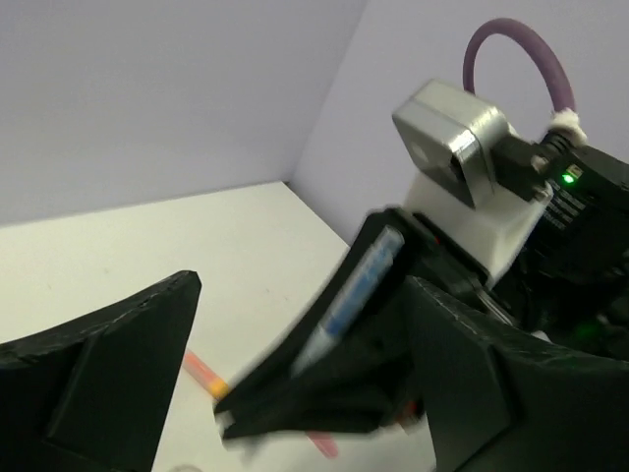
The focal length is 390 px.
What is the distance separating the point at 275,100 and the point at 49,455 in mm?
836

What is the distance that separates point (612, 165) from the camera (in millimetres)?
182

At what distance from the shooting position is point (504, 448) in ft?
0.24

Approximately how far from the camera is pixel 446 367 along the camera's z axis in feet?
0.34

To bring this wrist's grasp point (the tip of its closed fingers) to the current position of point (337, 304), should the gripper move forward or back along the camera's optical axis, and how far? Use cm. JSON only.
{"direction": "forward", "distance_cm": 2.8}

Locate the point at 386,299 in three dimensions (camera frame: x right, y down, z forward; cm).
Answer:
(3.4, 2.8, 18.2)

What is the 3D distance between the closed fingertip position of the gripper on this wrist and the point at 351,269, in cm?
3.8

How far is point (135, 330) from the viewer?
0.328 ft

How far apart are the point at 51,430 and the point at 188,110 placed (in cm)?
71.2

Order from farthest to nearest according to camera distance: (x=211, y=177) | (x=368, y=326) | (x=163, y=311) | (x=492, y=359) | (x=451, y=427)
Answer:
(x=211, y=177), (x=368, y=326), (x=163, y=311), (x=451, y=427), (x=492, y=359)

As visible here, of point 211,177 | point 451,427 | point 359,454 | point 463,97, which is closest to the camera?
point 451,427

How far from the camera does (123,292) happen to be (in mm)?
607

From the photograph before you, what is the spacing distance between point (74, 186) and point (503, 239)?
0.70 metres

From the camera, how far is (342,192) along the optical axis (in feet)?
3.23

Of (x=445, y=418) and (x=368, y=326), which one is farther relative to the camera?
(x=368, y=326)

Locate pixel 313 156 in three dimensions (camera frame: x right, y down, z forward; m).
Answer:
(-0.004, -0.218, 1.022)

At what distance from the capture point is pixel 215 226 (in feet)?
2.65

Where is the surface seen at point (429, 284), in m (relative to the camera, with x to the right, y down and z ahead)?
(0.039, 0.015, 0.132)

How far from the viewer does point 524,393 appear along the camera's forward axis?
0.07m

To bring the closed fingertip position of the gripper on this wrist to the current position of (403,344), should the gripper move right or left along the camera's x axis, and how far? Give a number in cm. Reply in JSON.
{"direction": "right", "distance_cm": 4.2}

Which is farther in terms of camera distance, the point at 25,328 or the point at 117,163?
the point at 117,163

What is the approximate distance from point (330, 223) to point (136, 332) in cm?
93.9

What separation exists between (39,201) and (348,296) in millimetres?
651

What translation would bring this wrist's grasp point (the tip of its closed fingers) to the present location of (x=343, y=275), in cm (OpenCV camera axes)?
(2.0, 0.0, 3.2)

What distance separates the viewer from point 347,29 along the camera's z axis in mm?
836

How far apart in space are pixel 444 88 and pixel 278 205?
83.1cm

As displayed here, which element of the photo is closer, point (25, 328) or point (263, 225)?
point (25, 328)
